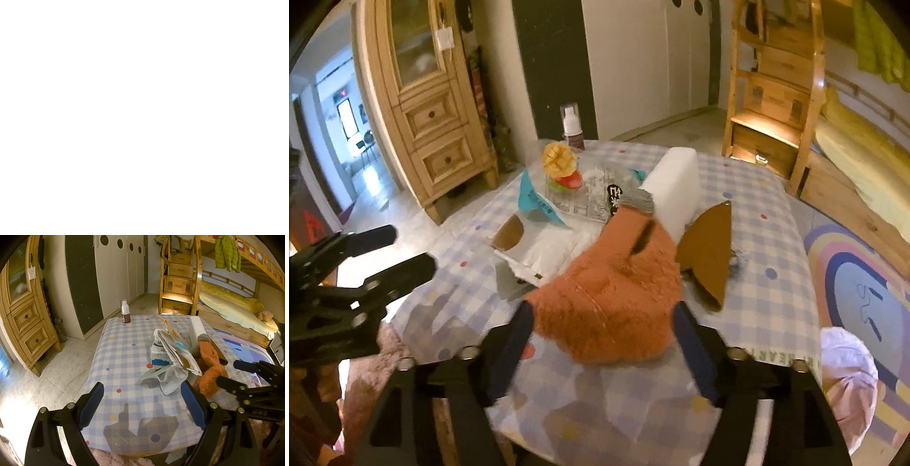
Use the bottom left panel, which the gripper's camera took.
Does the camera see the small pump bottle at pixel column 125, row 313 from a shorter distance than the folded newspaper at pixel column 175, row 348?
no
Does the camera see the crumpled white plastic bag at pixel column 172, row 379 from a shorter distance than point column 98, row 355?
yes
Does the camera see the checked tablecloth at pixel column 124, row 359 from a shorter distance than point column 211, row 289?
yes
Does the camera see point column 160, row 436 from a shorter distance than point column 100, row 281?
yes
